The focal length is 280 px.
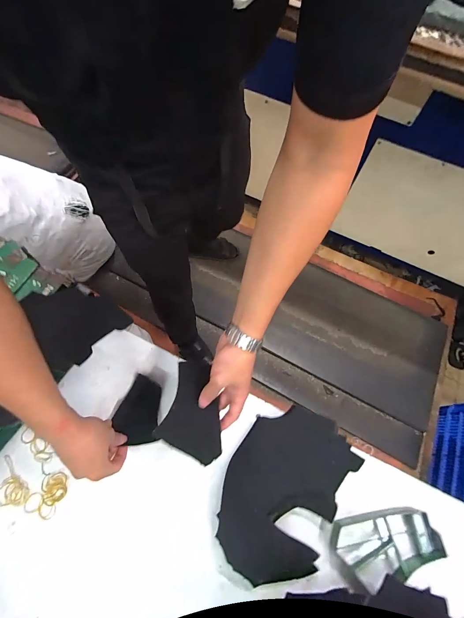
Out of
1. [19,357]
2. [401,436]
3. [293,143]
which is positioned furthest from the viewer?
[401,436]

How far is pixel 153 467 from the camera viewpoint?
49.4cm

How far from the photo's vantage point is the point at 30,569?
1.421ft

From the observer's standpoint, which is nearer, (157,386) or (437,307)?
(157,386)

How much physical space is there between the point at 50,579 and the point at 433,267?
5.446 ft

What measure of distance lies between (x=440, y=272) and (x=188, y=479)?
4.775 ft

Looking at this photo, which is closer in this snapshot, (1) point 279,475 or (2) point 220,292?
(1) point 279,475

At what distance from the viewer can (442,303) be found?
1.388 m

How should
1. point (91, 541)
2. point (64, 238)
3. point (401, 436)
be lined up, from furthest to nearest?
point (401, 436), point (64, 238), point (91, 541)

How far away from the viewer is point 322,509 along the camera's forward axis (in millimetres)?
456

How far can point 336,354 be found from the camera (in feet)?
4.031

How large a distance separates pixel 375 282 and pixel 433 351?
41.0cm

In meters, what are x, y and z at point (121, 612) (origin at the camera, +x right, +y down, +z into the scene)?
(-0.170, 0.469, 0.430)

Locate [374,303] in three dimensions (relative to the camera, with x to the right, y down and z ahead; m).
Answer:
(0.698, -0.027, 1.370)

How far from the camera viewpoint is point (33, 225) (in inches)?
33.99

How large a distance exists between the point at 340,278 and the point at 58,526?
137.8cm

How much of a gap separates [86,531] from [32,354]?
1.093 ft

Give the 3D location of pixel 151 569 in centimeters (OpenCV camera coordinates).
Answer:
(-13.1, 42.5, 45.5)

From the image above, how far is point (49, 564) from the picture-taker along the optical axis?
44.0 cm

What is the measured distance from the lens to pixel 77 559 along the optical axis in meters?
0.448

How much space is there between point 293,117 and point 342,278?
1.252 m

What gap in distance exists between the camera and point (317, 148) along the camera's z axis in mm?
272

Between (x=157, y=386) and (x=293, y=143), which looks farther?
(x=157, y=386)
